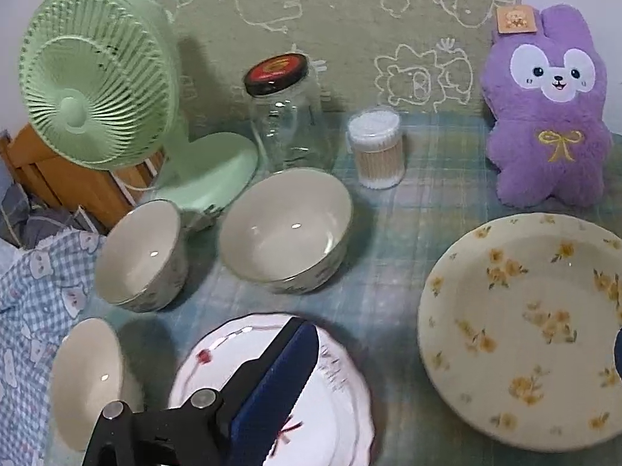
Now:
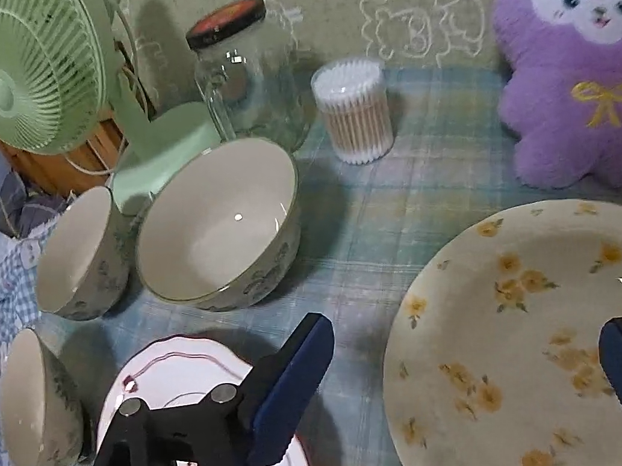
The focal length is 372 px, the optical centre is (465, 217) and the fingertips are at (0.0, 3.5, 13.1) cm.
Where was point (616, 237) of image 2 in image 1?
[569, 237]
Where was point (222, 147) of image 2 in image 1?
[281, 174]
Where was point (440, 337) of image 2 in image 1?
[452, 304]
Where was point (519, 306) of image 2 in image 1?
[504, 285]
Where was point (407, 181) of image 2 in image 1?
[418, 202]
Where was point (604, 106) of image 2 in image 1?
[561, 146]
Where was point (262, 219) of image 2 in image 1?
[315, 228]
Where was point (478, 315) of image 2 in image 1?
[476, 291]
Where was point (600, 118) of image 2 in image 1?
[558, 156]
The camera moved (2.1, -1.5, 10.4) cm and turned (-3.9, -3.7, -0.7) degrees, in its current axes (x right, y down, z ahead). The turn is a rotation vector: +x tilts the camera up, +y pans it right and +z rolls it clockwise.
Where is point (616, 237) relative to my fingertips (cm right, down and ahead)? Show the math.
Match in image 1: (569, 237)
Lens distortion: small
Without the rotation = (569, 237) rotated by (3.9, 3.7, 0.7) degrees = (595, 213)
Parallax in y = 213 - 237 = -24 px
Pixels from centre = 213 - 217 = -4 px
Depth = (focal length · move down - pixels from centre · move ahead) / parallax = (372 · (-1.5) - (-4) · 10.4) / (-24) = (-558 - (-41.6)) / (-24) = -516.4 / (-24) = 21.5 cm
Right of the camera ≈ 9.3 cm
Down from the camera ≈ 1.2 cm
Offset = (right, down, depth) - fingertips = (9.3, 1.2, 21.5) - (0.0, 3.5, 13.1) = (9.3, -2.3, 8.4) cm
If I closed now, would that point be between the fingertips? no
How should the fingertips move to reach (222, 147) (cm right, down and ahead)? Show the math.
Match in image 1: (281, 174)
Lens distortion: too large to triangulate
Depth by eye ≈ 21.8 cm
Right of the camera ≈ -17.1 cm
Down from the camera ≈ -4.9 cm
Offset = (right, down, depth) - fingertips = (-17.1, -4.9, 21.8) - (0.0, 3.5, 13.1) = (-17.1, -8.4, 8.7) cm
If I closed now, would that point be between the fingertips? no
